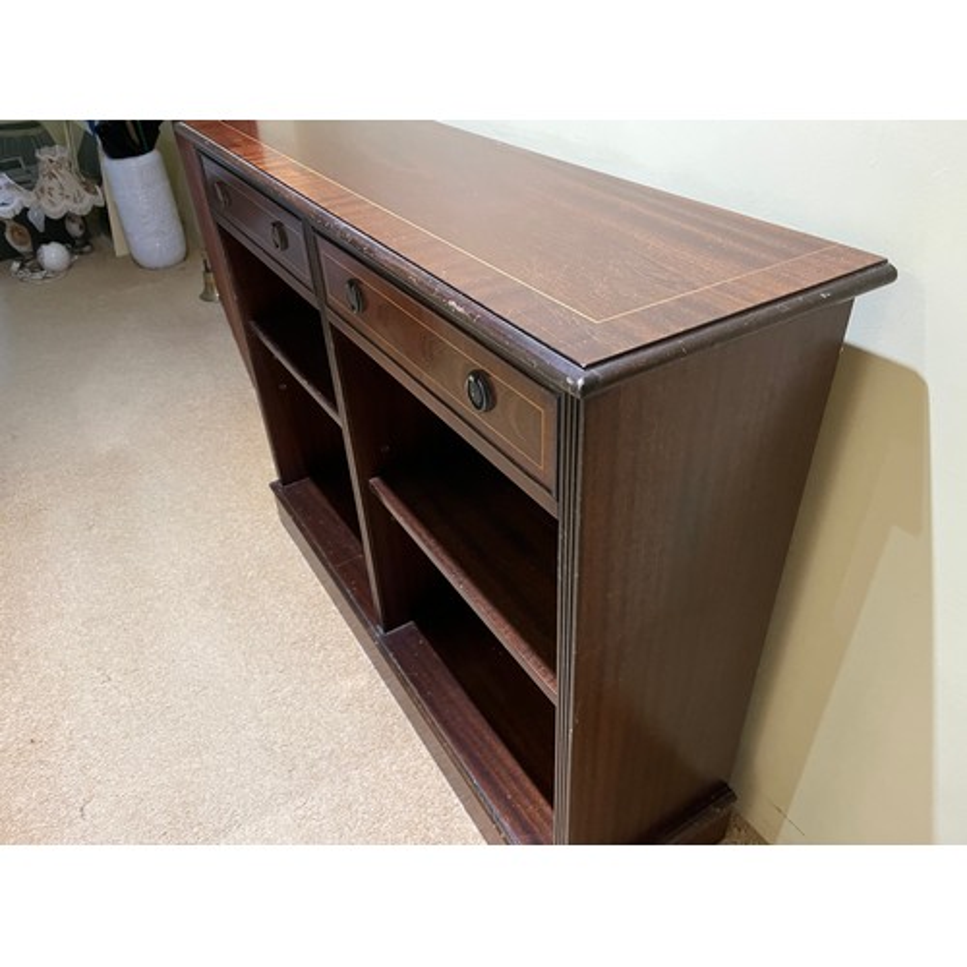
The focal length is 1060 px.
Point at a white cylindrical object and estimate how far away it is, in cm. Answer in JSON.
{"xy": [146, 209], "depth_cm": 386.4}
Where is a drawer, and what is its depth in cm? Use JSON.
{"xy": [447, 364], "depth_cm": 125.4}
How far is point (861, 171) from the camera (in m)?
1.188
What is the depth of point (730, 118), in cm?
129.5
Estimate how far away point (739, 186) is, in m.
1.326
